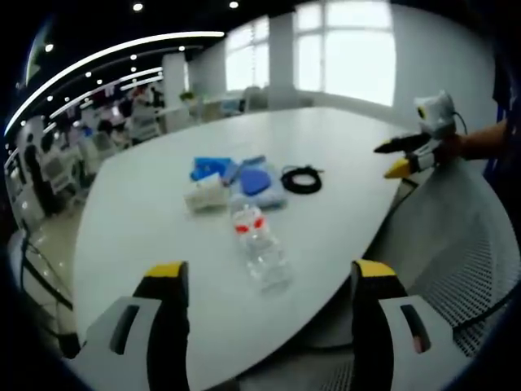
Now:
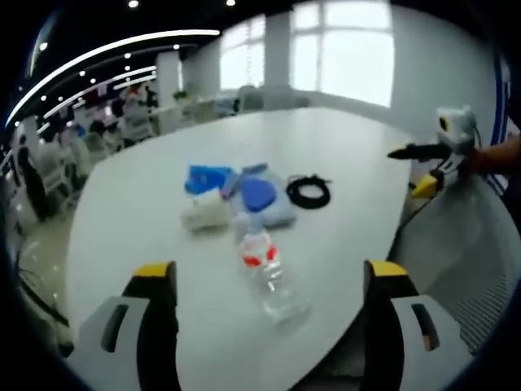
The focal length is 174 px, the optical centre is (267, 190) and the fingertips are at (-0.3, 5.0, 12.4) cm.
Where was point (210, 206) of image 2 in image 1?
[212, 190]
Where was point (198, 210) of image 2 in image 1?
[200, 192]
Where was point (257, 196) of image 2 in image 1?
[254, 183]
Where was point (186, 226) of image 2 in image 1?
[189, 207]
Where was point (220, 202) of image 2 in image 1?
[220, 187]
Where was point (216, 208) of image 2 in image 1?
[217, 191]
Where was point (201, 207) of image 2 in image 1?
[203, 190]
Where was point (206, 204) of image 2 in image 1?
[208, 187]
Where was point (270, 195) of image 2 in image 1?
[266, 182]
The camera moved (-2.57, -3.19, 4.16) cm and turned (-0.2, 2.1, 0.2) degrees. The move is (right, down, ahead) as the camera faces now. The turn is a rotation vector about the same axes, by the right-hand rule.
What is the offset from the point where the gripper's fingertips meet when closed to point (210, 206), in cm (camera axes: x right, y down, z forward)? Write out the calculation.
In image 1: (212, 190)
Lens distortion: too large to triangulate
Estimated depth ~ 28.0 cm
Right of the camera ~ -9.6 cm
Down from the camera ~ 2.6 cm
Offset = (right, down, depth) - fingertips = (-9.6, 2.6, 28.0) - (-0.3, 5.0, 12.4) = (-9.3, -2.4, 15.6) cm
Between the fingers? no
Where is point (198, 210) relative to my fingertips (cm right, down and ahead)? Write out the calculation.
In image 1: (200, 192)
Lens distortion: too large to triangulate
Estimated depth ~ 27.6 cm
Right of the camera ~ -11.8 cm
Down from the camera ~ 3.3 cm
Offset = (right, down, depth) - fingertips = (-11.8, 3.3, 27.6) - (-0.3, 5.0, 12.4) = (-11.5, -1.7, 15.2) cm
Between the fingers? no
